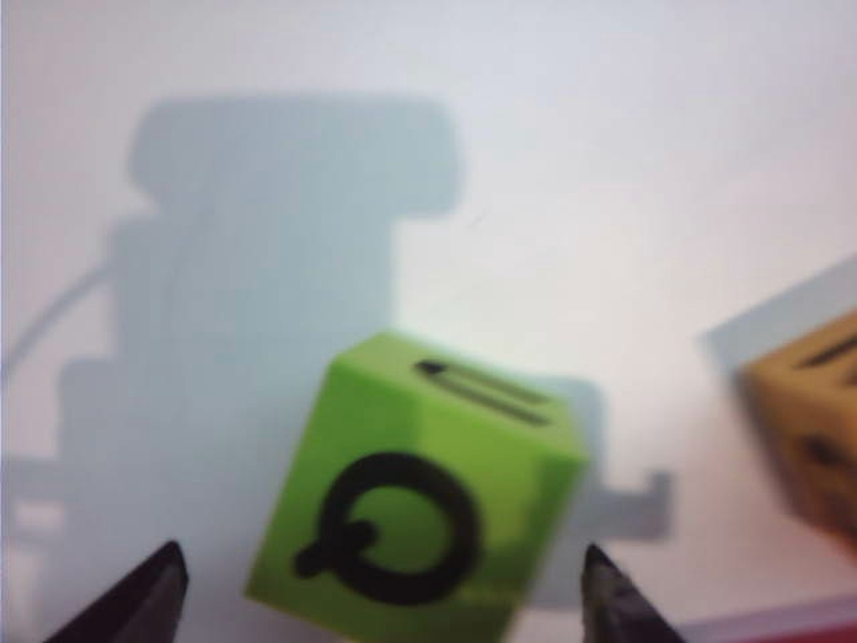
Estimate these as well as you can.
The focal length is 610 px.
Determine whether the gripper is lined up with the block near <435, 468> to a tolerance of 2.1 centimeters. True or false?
True

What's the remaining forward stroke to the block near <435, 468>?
0.021 meters

